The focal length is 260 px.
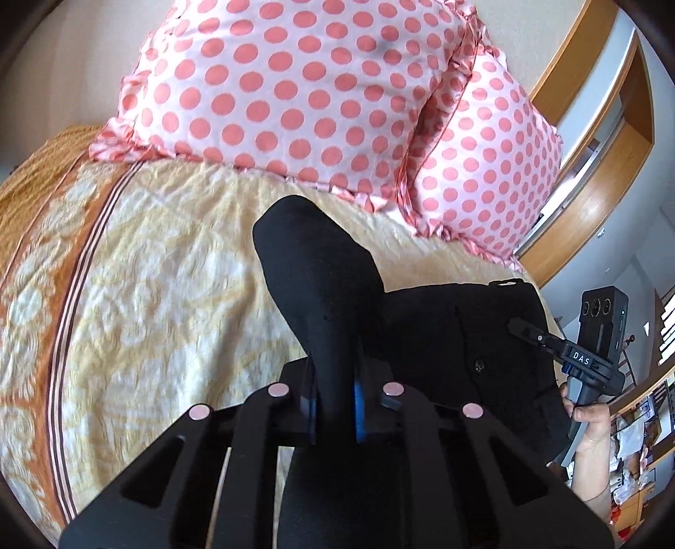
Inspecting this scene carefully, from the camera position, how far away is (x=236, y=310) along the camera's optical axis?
0.181 m

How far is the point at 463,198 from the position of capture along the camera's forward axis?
42.0 centimetres

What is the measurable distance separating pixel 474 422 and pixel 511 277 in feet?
2.003

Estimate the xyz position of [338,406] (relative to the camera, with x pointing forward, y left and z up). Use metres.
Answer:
(0.091, -0.001, -0.050)

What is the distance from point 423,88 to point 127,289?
1.430 ft

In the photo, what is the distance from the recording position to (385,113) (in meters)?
0.309

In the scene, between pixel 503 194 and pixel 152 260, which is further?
pixel 503 194

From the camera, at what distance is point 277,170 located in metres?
0.314

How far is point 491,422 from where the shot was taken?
0.195 ft

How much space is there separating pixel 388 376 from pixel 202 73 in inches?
13.50

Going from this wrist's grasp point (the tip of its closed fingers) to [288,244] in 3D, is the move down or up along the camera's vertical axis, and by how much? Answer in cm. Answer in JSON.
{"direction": "up", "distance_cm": 5.2}

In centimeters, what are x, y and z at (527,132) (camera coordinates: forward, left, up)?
(34.0, -36.7, 27.7)

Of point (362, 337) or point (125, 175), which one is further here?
point (125, 175)

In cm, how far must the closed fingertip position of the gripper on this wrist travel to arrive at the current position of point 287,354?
6.2

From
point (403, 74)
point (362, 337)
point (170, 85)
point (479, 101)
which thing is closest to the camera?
point (362, 337)

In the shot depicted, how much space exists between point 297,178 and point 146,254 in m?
0.221

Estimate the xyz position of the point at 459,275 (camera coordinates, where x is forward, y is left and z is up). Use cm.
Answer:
(38.5, -19.7, 0.2)

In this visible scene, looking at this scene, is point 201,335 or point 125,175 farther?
point 125,175

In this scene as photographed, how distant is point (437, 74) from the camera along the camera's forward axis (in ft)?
0.962

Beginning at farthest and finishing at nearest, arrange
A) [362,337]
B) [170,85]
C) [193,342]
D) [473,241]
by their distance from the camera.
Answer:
[473,241], [170,85], [193,342], [362,337]

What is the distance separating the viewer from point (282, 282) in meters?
0.129

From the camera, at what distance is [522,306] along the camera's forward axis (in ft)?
0.743

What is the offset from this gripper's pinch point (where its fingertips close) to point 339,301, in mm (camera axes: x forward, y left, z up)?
(-18, -1, 24)

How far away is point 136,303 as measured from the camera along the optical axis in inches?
5.66

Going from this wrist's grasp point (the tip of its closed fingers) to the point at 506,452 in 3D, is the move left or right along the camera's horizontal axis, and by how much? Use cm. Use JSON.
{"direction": "right", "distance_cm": 4.7}

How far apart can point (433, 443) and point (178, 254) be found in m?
0.214
